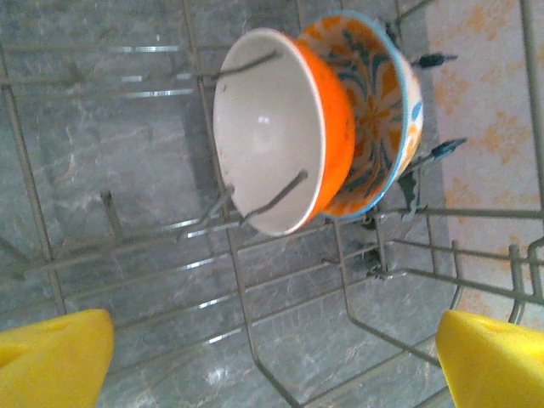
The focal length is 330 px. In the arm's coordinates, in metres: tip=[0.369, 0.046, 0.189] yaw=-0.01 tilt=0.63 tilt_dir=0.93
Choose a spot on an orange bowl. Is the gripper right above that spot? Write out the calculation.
Orange bowl: pixel (272, 136)
Where the gripper would land: (186, 255)
Error right in the picture ≈ 0.051 m
Error up in the picture ≈ 0.087 m
Picture right, in the arm's axes = (cos(yaw), sin(yaw)) = (cos(-0.01), sin(-0.01)) = (1.000, -0.010)
Picture up, in the arm's axes = (-sin(yaw), cos(yaw)) = (0.010, 1.000)
Move = error right × picture right + error up × picture up = 0.051 × (1.000, -0.010) + 0.087 × (0.010, 1.000) = (0.052, 0.086) m
Goal = tip + move = (0.369, 0.046) + (0.052, 0.086) = (0.421, 0.132) m
Distance to move = √(0.052² + 0.086²) = 0.100 m
Lined up (within 0.02 m)? 0.100 ≥ 0.02, so no
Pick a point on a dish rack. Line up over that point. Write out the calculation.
Dish rack: pixel (238, 280)
Where the gripper would land: (186, 255)
Error right in the picture ≈ 0.032 m
Error up in the picture ≈ -0.017 m
Picture right, in the arm's axes = (cos(yaw), sin(yaw)) = (cos(-0.01), sin(-0.01)) = (1.000, -0.010)
Picture up, in the arm's axes = (-sin(yaw), cos(yaw)) = (0.010, 1.000)
Move = error right × picture right + error up × picture up = 0.032 × (1.000, -0.010) + (-0.017) × (0.010, 1.000) = (0.032, -0.017) m
Goal = tip + move = (0.369, 0.046) + (0.032, -0.017) = (0.401, 0.029) m
Distance to move = √(0.032² + (-0.017)²) = 0.036 m
Lined up before moving (within 0.02 m)? 0.036 ≥ 0.02, so no
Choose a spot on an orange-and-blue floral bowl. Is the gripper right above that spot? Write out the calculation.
Orange-and-blue floral bowl: pixel (382, 110)
Where the gripper would land: (186, 255)
Error right in the picture ≈ 0.115 m
Error up in the picture ≈ 0.100 m
Picture right, in the arm's axes = (cos(yaw), sin(yaw)) = (cos(-0.01), sin(-0.01)) = (1.000, -0.010)
Picture up, in the arm's axes = (-sin(yaw), cos(yaw)) = (0.010, 1.000)
Move = error right × picture right + error up × picture up = 0.115 × (1.000, -0.010) + 0.100 × (0.010, 1.000) = (0.116, 0.099) m
Goal = tip + move = (0.369, 0.046) + (0.116, 0.099) = (0.485, 0.145) m
Distance to move = √(0.116² + 0.099²) = 0.153 m
Lined up (within 0.02 m)? 0.153 ≥ 0.02, so no
